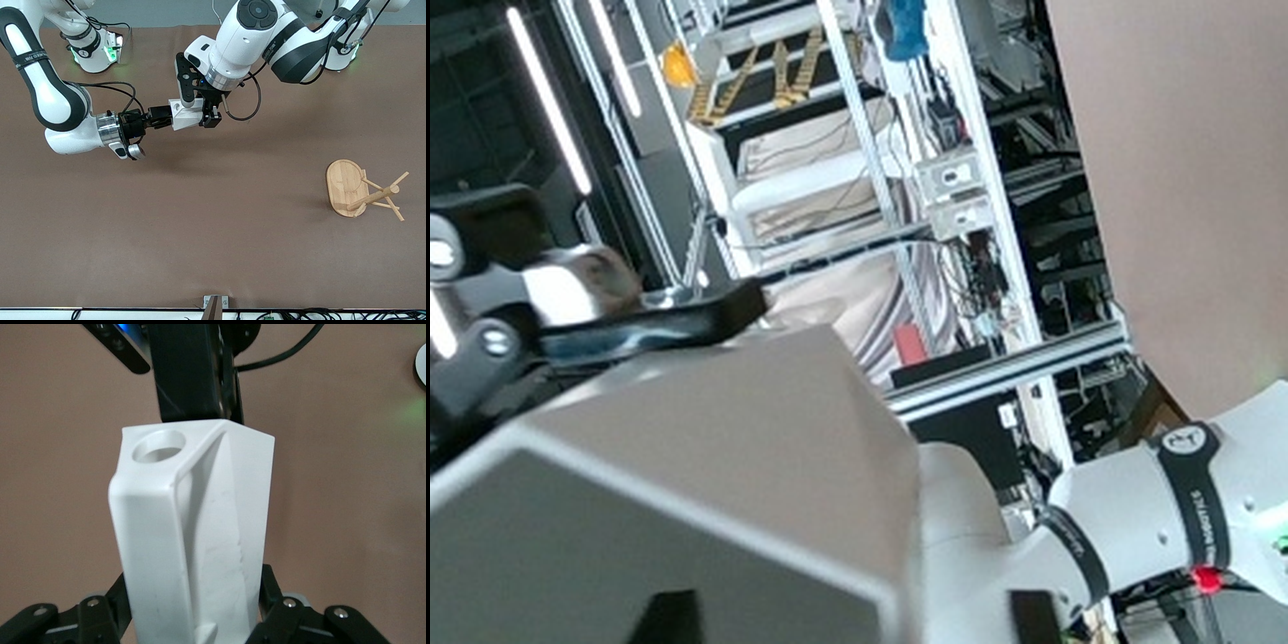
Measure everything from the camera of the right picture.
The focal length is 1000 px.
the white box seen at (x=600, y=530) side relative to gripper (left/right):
Left.
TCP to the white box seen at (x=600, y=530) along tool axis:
12 millimetres.
